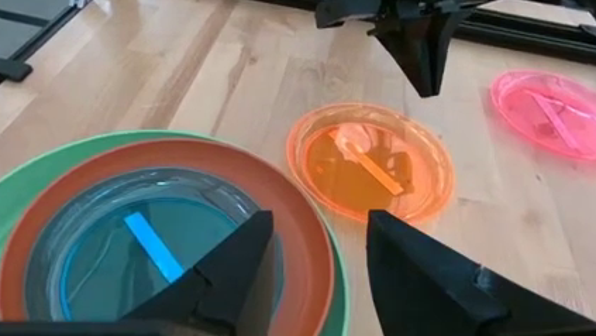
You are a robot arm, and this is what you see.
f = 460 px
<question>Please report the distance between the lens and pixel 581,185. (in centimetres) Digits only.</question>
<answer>46.5</answer>
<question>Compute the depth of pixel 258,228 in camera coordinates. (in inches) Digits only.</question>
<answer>3.7</answer>
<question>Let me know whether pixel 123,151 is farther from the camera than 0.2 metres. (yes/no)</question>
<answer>Yes</answer>
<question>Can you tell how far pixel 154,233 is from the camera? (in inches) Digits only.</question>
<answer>12.2</answer>
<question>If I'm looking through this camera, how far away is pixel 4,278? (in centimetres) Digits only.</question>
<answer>24.6</answer>
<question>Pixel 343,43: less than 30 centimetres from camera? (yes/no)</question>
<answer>No</answer>
